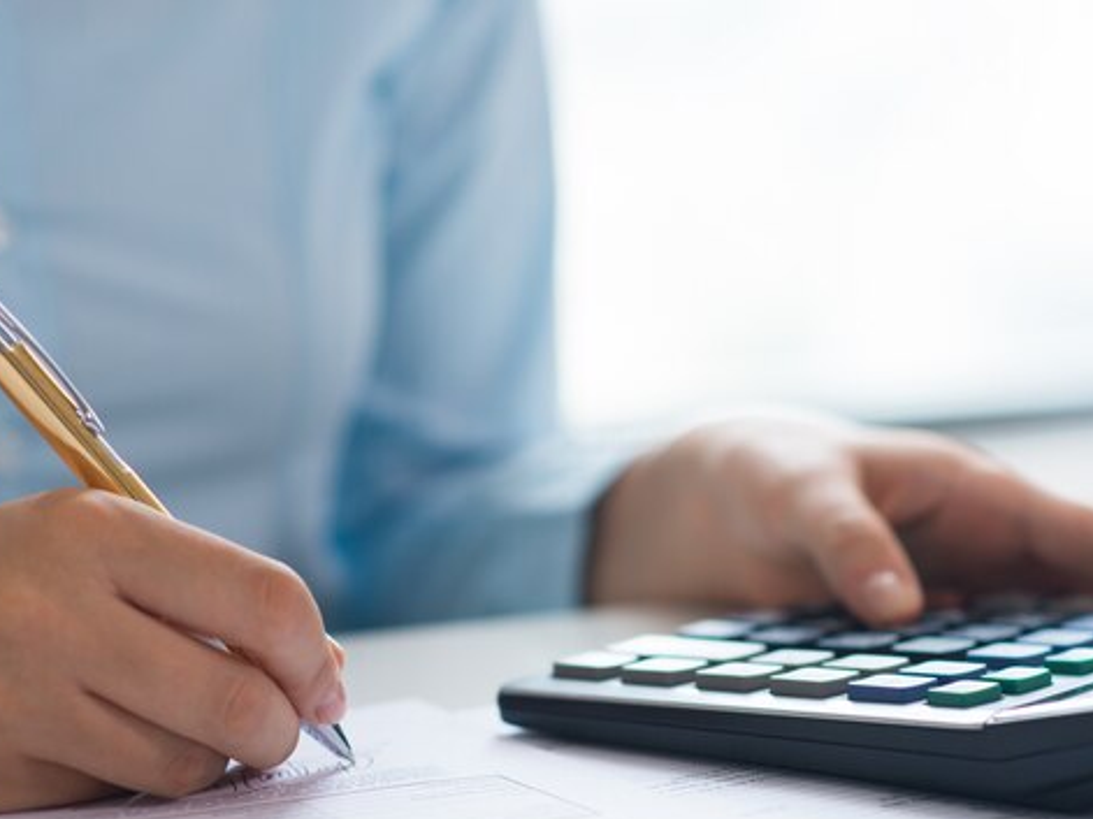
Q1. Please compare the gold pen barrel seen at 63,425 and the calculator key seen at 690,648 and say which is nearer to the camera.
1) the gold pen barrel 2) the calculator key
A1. 1) the gold pen barrel

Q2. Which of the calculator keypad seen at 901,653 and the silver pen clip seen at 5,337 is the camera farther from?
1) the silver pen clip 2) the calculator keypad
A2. 2) the calculator keypad

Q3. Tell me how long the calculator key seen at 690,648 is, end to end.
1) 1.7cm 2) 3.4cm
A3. 2) 3.4cm

